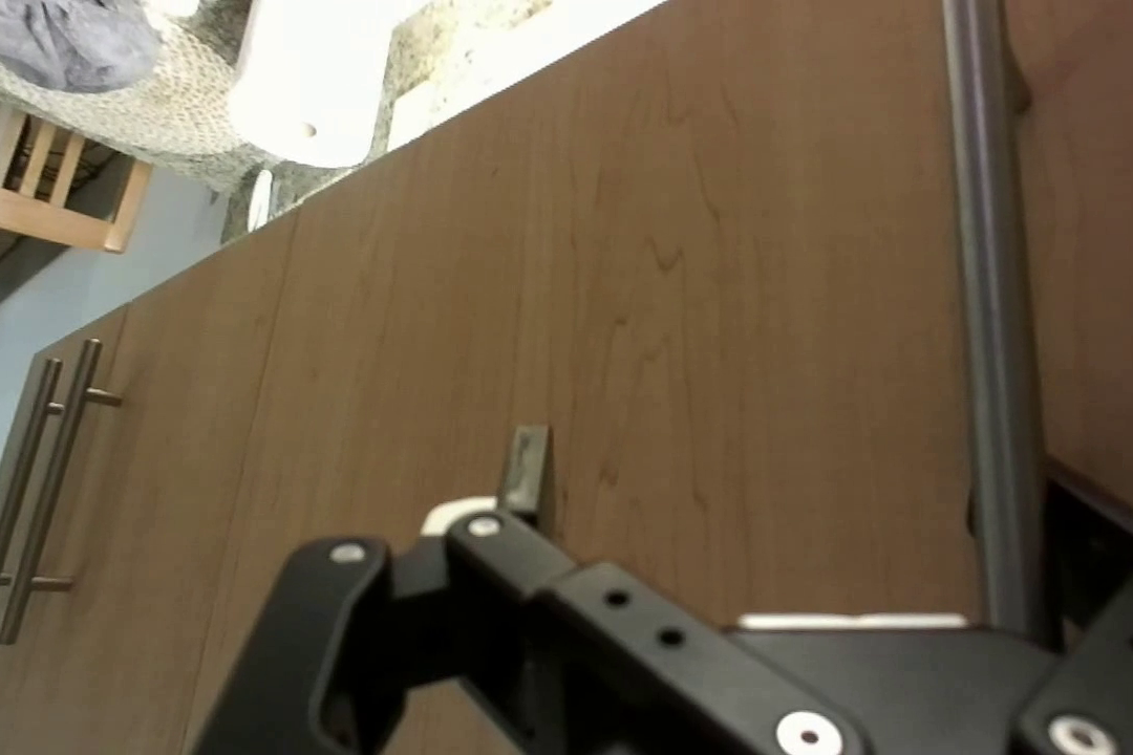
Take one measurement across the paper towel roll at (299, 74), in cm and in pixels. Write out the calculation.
Actual size ≈ 16.2 cm
Endpoints: (237, 64), (380, 87)
Size in pixels = sqrt((380 - 237)^2 + (87 - 64)^2) = 145 px
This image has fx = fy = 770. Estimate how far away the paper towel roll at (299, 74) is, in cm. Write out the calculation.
Depth = focal length * actual size / size in pixels = 770 * 16.2 / 145 = 86.0 cm
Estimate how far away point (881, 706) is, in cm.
8.4
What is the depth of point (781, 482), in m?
0.182
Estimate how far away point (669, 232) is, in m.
0.230
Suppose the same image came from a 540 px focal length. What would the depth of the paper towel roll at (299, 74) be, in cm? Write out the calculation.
Depth = focal length * actual size / size in pixels = 540 * 16.2 / 145 = 60.3 cm
